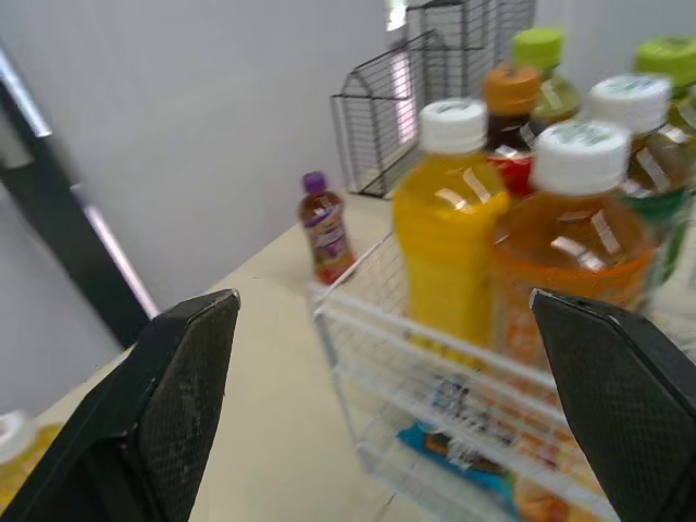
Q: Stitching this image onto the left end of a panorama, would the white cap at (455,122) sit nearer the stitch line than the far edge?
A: Yes
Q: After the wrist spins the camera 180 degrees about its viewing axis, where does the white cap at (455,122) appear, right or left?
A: Left
